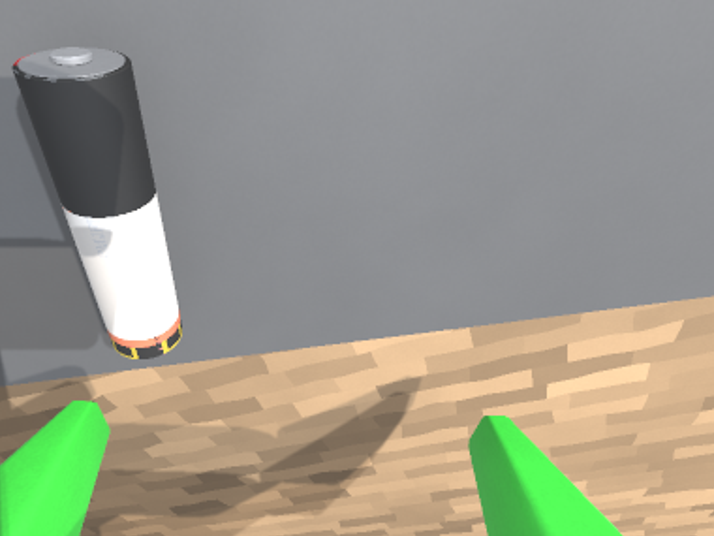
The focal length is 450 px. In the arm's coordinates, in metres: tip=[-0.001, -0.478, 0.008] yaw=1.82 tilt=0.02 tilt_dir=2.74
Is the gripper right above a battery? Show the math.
Battery: at (106, 189)
Where the gripper would land: (291, 357)
Gap right in the picture ≈ -0.035 m
Gap up in the picture ≈ 0.066 m
Picture right, in the arm's axes = (cos(yaw), sin(yaw)) = (cos(1.82), sin(1.82)) = (-0.247, 0.969)
Picture up, in the arm's axes = (-sin(yaw), cos(yaw)) = (-0.969, -0.247)
Move = gap right × picture right + gap up × picture up = -0.035 × (-0.247, 0.969) + 0.066 × (-0.969, -0.247) = (-0.055, -0.050) m
New position = tip + move = (-0.001, -0.478) + (-0.055, -0.050) = (-0.056, -0.528) m
Distance to move = √((-0.055)² + (-0.050)²) = 0.074 m
Lined up (within 0.02 m)? 0.074 ≥ 0.02, so no
